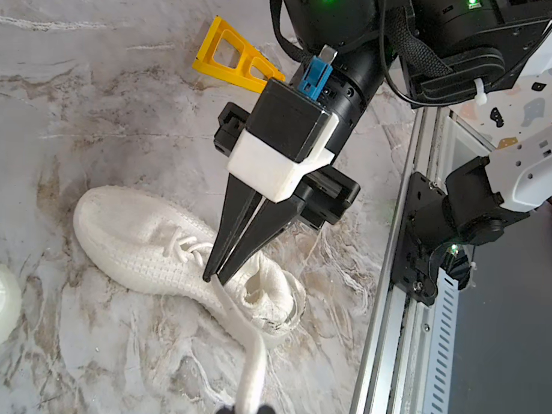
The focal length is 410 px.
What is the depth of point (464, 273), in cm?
61.0
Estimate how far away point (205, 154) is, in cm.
48.8
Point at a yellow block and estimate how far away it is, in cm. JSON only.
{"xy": [238, 75], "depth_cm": 54.2}
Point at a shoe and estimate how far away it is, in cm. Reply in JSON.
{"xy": [146, 240], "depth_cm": 38.3}
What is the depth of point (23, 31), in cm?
44.3
